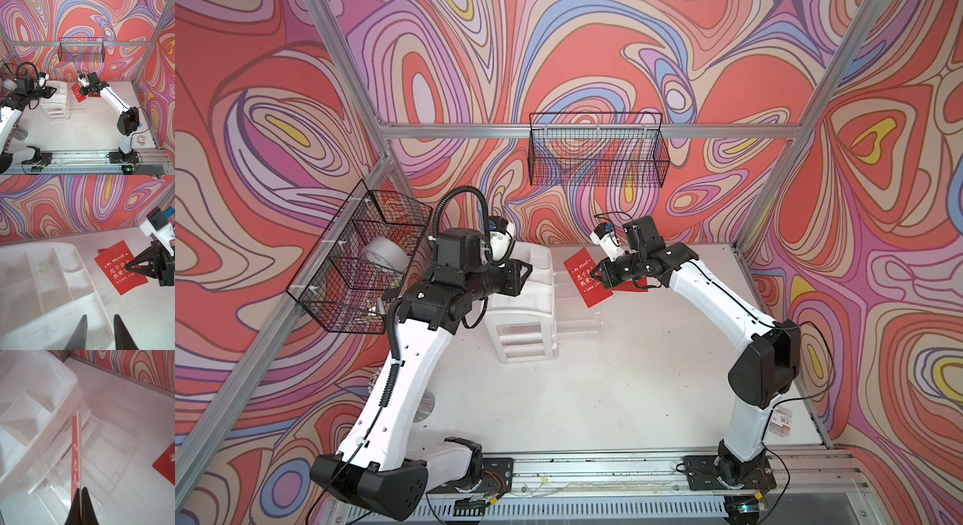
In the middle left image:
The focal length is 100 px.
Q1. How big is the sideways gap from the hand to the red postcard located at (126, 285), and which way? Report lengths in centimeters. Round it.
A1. Right by 8 cm.

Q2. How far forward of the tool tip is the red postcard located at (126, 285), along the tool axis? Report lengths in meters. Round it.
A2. Around 0.19 m.

